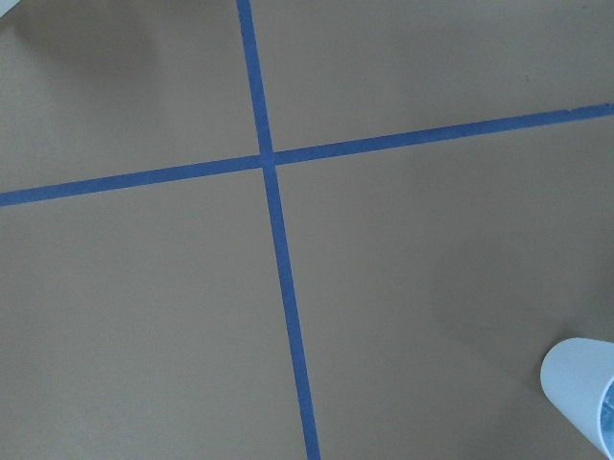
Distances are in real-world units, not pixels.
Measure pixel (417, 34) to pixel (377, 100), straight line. 58 mm
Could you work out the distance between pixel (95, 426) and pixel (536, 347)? 340 mm
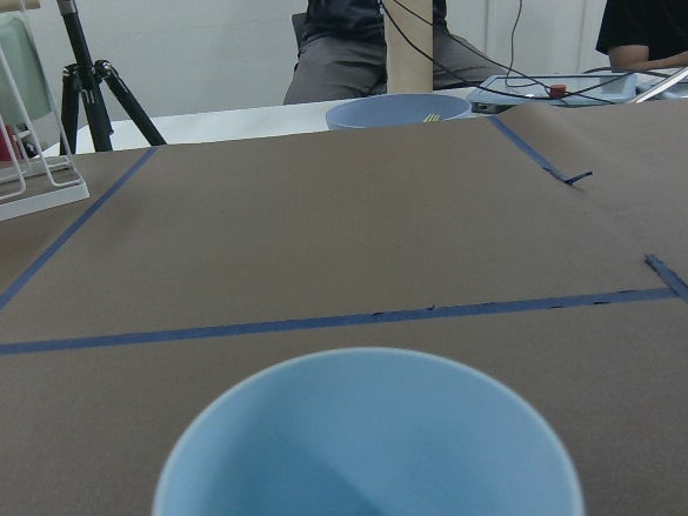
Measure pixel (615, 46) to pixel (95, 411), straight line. 1682 mm
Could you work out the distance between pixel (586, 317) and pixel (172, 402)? 208 mm
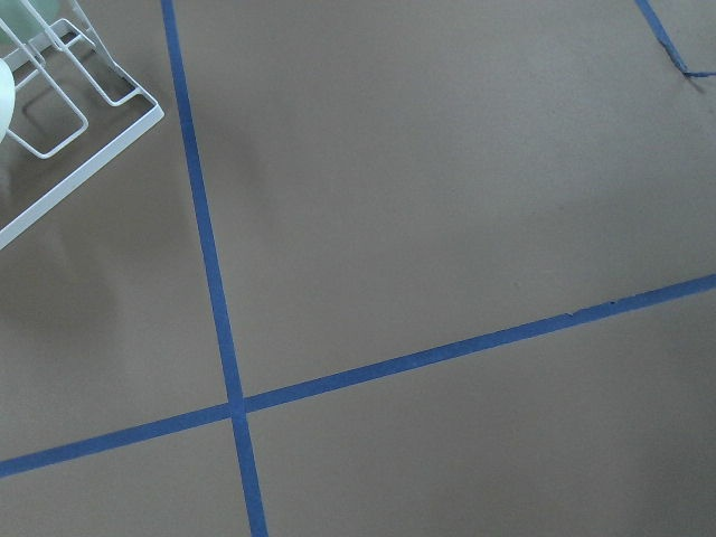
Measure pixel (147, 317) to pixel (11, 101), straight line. 155 mm
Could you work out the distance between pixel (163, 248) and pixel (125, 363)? 84 mm
